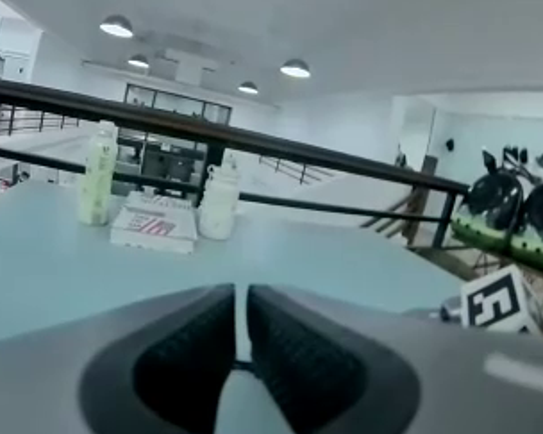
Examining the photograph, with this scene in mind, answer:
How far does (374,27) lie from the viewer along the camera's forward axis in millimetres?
3778

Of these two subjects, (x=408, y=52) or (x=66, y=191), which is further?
(x=408, y=52)

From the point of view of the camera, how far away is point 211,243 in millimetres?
615

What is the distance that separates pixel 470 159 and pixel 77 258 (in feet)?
19.079

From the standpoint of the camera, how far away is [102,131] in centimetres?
46.1

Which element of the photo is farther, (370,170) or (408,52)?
(408,52)

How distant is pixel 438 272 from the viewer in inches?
31.75

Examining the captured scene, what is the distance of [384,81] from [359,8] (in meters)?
1.281

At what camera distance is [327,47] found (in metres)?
4.825

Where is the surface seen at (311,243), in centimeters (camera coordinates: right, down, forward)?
(11.7, 7.9, 80.3)

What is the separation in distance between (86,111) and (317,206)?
932mm

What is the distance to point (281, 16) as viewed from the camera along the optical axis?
160.34 inches

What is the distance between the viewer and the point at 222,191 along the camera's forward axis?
604 mm

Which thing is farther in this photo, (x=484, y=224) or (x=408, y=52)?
(x=408, y=52)

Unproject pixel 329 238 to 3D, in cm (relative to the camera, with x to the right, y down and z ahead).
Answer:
(18.8, 7.2, 89.0)

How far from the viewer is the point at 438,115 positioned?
4817 mm

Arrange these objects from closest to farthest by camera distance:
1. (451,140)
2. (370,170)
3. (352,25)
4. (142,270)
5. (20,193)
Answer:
(142,270) < (20,193) < (370,170) < (352,25) < (451,140)

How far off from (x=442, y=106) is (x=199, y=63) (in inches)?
219.45

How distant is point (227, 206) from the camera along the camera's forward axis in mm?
618

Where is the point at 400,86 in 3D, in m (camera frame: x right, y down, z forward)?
(2.042, -1.896, 3.629)

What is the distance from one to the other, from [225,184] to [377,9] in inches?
180.20

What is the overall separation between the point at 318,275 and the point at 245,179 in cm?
739.6

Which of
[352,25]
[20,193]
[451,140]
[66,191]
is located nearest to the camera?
[20,193]
